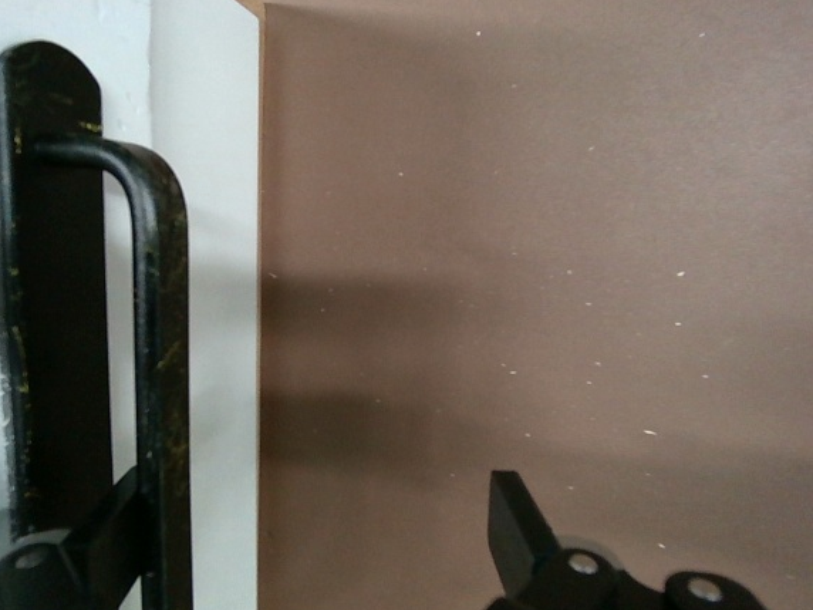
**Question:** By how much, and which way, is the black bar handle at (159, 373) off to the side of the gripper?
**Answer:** left 0.033m

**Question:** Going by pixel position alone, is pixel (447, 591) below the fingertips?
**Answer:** yes

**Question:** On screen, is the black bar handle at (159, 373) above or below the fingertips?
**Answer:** above

